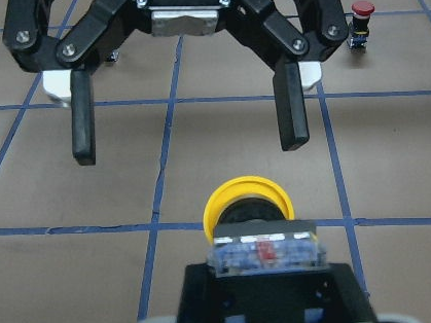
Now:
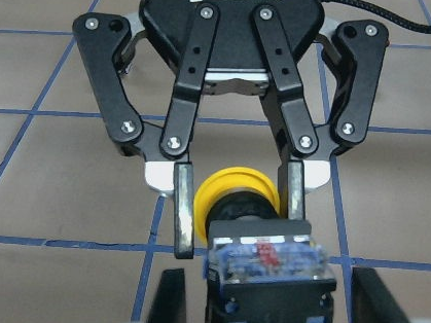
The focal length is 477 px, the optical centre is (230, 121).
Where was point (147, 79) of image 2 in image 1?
[136, 64]
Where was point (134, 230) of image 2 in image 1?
[136, 211]
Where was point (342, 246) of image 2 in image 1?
[343, 208]
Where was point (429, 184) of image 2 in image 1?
[425, 142]
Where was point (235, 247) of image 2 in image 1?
moved
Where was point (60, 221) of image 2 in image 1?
[61, 209]
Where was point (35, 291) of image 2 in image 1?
[42, 278]
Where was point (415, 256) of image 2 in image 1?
[416, 212]
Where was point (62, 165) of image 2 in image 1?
[58, 155]
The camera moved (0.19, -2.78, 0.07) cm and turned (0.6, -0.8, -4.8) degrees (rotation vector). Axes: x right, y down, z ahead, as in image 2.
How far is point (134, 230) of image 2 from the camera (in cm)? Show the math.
In image 1: (136, 211)
Lens distortion: small
Without the rotation = (136, 211) rotated by (-0.6, 0.8, 4.8) degrees = (135, 208)
Disparity in y = 208 - 230 = -22 px
Pixels from centre = 208 - 121 = 87 px
Depth = (focal length * move down - pixels from centre * move ahead) / disparity = (477 * (-2.78) - 87 * 0.07) / (-22) = (-1326.06 - 6.09) / (-22) = -1332.15 / (-22) = 60.6 cm
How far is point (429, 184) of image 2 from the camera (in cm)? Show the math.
In image 1: (425, 142)
Lens distortion: small
Without the rotation = (425, 142) rotated by (-0.6, 0.8, 4.8) degrees = (430, 164)
Disparity in y = 164 - 184 = -20 px
Pixels from centre = 164 - 121 = 43 px
Depth = (focal length * move down - pixels from centre * move ahead) / disparity = (477 * (-2.78) - 43 * 0.07) / (-20) = (-1326.06 - 3.01) / (-20) = -1329.07 / (-20) = 66.5 cm
